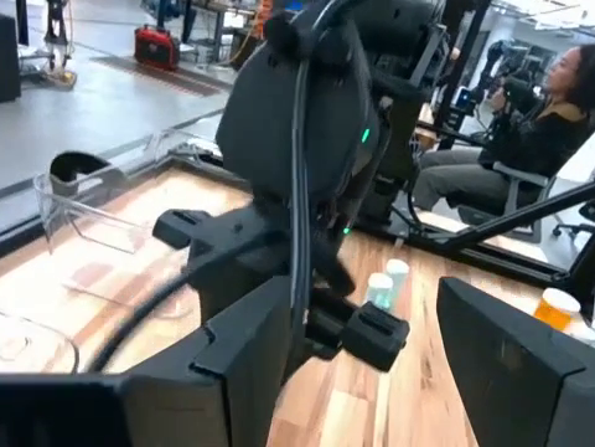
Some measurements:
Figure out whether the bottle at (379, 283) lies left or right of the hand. Right
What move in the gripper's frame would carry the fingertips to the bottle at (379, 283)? Right: 0.040m, then down: 0.163m, then forward: 0.315m
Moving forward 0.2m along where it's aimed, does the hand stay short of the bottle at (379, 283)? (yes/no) Yes
